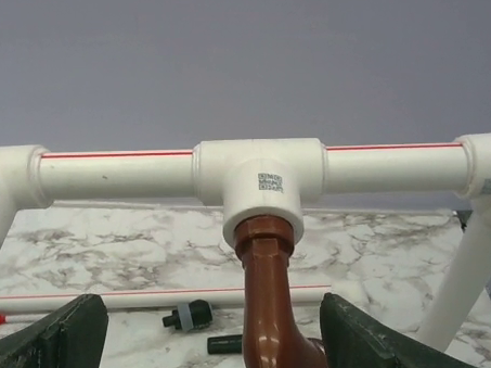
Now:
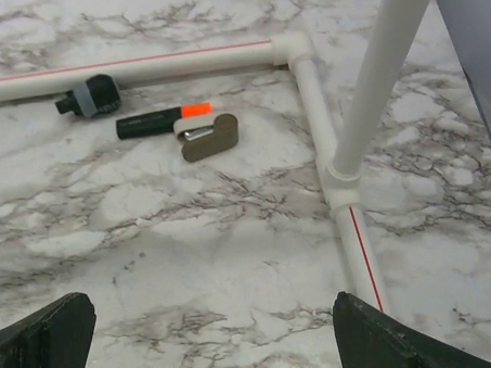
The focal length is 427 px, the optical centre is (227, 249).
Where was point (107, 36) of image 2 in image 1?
[206, 262]
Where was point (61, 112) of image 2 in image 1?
[165, 325]
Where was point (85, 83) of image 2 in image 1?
[187, 305]
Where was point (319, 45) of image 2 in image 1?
[375, 288]
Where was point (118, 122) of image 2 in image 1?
[209, 339]
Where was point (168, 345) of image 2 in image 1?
out of view
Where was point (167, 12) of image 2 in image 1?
hidden
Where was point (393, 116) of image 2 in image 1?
hidden
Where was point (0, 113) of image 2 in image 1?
[116, 317]
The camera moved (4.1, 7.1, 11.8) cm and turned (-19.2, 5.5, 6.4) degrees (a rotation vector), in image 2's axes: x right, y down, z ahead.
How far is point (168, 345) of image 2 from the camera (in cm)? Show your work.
In image 1: out of view, so can't triangulate
Depth by eye: about 37.2 cm
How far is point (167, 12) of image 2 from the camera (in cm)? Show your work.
In image 1: hidden, so can't triangulate
Depth by eye: about 54.6 cm
